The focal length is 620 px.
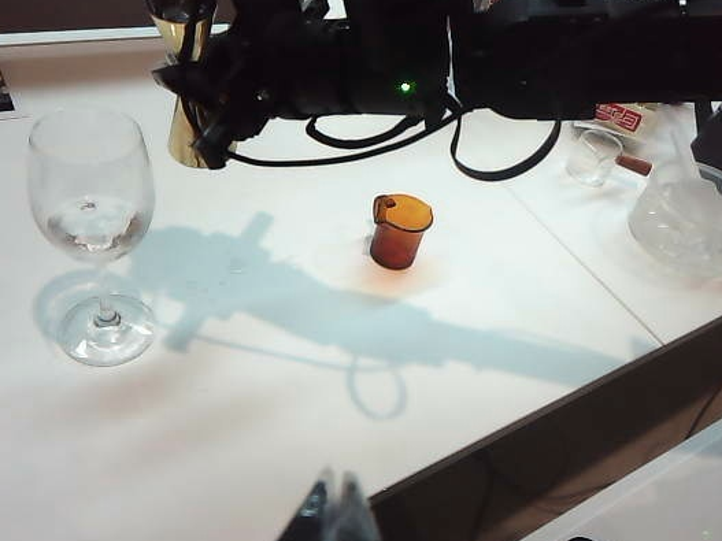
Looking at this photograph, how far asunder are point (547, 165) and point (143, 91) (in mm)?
550

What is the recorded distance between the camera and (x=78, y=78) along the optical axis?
0.786m

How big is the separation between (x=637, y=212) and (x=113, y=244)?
25.05 inches

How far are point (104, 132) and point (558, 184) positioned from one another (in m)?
0.605

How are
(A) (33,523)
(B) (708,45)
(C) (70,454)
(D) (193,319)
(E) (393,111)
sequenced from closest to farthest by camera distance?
(B) (708,45)
(E) (393,111)
(A) (33,523)
(C) (70,454)
(D) (193,319)

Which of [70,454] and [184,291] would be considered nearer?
[70,454]

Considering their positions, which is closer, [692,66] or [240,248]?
[692,66]

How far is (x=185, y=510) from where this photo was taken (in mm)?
458

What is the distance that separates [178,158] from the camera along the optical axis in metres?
0.489

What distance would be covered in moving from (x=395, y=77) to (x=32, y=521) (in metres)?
0.376

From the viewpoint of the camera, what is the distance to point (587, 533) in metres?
0.512

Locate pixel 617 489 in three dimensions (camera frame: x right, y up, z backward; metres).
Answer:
(0.227, -0.194, -0.547)

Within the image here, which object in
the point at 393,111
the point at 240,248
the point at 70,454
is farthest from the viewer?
the point at 240,248

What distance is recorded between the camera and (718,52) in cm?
31.1

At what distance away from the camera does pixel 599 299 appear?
69.8cm

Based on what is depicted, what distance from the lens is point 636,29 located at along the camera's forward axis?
0.310 m

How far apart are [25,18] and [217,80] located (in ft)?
1.723

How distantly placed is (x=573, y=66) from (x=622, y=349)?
41.2 cm

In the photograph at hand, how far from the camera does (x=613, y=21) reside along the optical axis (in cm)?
31.0

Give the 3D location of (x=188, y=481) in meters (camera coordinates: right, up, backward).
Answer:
(-0.127, -0.155, -0.472)

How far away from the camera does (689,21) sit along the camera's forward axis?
305 millimetres

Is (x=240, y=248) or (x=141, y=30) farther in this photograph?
(x=141, y=30)

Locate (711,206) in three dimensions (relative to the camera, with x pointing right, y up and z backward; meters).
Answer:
(0.441, 0.081, -0.762)
